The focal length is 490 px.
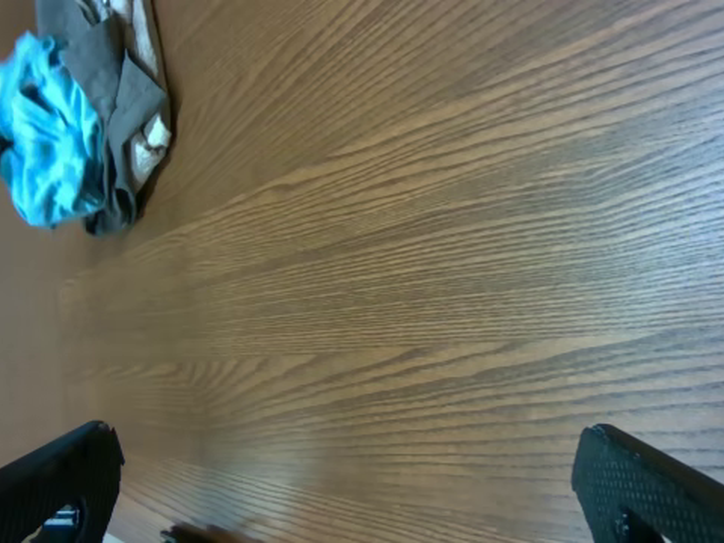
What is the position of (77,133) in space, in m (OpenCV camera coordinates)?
(-0.346, -0.168, 0.581)

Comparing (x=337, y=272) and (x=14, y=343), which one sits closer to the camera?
(x=337, y=272)

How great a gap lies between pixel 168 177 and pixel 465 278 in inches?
16.91

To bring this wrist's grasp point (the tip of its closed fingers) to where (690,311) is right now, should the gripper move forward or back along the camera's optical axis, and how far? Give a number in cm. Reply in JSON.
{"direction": "forward", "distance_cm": 14.7}

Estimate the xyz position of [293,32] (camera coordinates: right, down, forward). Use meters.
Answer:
(-0.061, -0.214, 0.433)

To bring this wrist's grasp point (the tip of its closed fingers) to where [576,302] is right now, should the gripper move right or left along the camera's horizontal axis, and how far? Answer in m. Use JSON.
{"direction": "right", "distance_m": 0.123}

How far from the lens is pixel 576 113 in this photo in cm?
27.5

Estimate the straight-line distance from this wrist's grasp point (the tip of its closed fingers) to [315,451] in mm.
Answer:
356

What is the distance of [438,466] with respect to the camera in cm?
34.2

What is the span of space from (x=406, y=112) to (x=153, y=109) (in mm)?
344

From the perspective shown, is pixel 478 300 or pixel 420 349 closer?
pixel 478 300

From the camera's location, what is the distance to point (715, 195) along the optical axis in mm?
234

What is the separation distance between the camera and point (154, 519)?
64.8 centimetres

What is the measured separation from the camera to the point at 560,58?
28.0 centimetres

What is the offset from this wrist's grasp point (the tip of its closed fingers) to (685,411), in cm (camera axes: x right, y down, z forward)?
(16.2, 3.4, 14.9)

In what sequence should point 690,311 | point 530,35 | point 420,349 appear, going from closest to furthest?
point 690,311, point 530,35, point 420,349

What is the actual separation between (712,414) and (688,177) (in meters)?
0.114

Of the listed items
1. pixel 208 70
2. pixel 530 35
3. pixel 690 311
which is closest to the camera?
pixel 690 311

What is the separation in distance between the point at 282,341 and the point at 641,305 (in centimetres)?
29.8

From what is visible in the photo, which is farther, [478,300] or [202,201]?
[202,201]

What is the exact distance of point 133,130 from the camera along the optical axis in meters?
0.555

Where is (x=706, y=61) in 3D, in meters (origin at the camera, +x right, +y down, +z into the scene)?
(0.163, -0.100, 0.234)

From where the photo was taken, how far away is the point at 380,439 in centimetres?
37.7

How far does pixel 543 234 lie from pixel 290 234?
0.757 feet

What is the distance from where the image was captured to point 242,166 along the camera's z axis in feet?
1.613

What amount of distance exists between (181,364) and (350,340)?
0.288 metres

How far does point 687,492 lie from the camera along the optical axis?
67 millimetres
